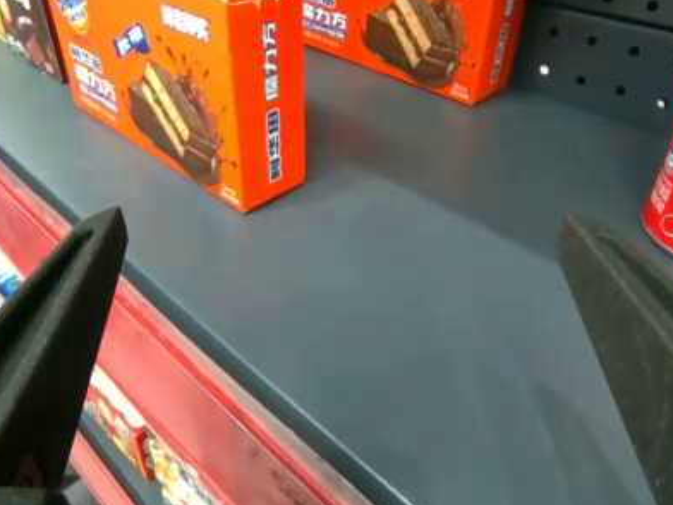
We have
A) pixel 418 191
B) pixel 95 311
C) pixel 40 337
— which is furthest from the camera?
pixel 418 191

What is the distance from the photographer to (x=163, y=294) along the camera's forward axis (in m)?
0.240

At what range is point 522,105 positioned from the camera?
0.396 meters

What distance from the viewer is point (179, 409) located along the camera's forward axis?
22.8cm

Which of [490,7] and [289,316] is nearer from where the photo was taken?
[289,316]

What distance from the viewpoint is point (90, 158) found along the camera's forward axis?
312mm

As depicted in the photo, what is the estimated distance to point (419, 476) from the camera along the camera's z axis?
0.187 metres

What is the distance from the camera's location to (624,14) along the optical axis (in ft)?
1.147

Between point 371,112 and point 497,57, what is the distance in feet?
0.310

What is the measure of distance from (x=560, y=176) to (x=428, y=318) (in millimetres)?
144

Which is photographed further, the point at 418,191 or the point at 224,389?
the point at 418,191

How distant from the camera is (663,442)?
9.2 cm

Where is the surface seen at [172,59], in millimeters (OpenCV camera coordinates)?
(-76, -90, 257)

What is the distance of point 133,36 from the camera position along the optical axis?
0.272 metres

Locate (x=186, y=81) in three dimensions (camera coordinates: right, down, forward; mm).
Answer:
(-70, -79, 257)

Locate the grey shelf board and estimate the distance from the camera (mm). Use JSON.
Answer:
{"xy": [447, 332], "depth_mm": 235}

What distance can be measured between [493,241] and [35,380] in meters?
0.235

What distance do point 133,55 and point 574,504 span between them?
271 millimetres
